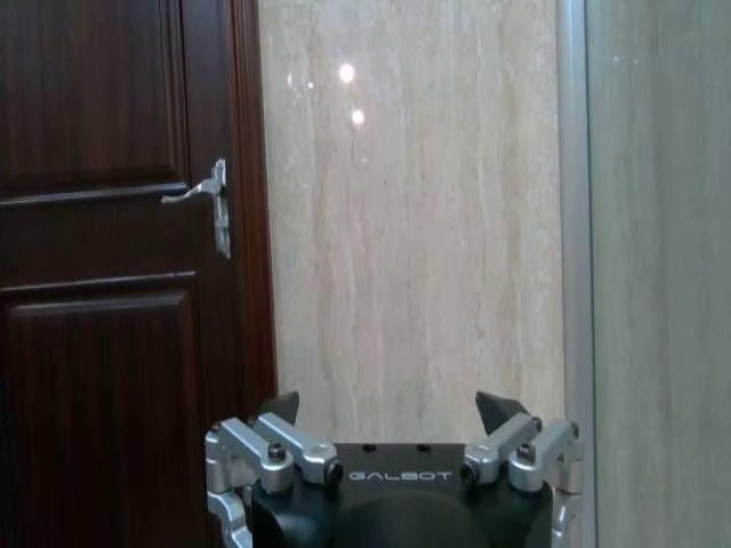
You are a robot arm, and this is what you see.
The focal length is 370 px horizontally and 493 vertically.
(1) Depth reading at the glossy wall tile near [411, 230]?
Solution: about 64.4 centimetres
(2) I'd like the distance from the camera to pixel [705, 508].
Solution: about 63.5 centimetres
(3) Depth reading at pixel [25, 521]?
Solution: about 78.0 centimetres
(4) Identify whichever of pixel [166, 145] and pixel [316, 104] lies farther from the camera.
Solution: pixel [166, 145]
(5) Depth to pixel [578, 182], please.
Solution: about 60.0 centimetres
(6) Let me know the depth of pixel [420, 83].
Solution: about 63.7 centimetres
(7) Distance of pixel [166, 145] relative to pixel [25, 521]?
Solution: about 66.6 centimetres
